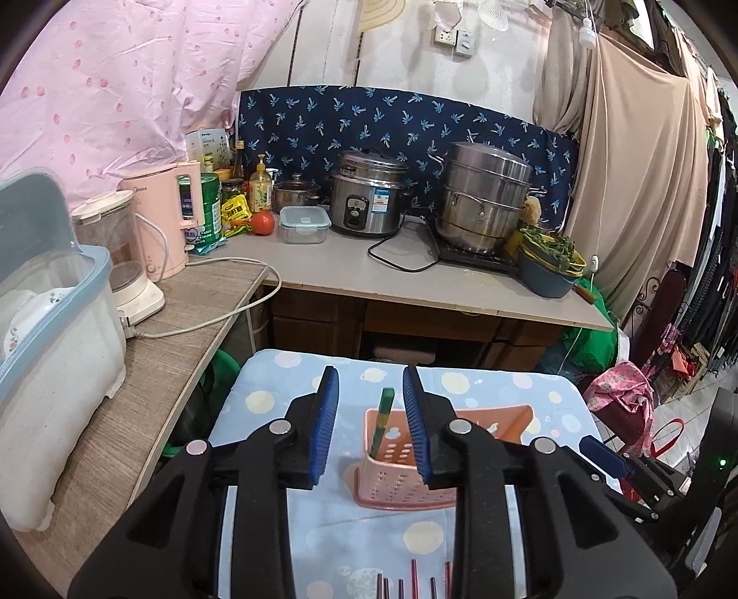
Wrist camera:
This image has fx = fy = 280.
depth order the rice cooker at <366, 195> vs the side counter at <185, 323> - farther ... rice cooker
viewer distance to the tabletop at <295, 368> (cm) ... 47.4
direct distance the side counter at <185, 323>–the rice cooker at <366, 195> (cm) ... 61.6
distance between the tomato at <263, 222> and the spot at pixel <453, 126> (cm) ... 79.1
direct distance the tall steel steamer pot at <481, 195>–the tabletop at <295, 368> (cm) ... 65.9
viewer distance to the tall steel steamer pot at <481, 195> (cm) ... 72.6
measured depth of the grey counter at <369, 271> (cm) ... 72.4
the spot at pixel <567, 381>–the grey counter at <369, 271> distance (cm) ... 55.6
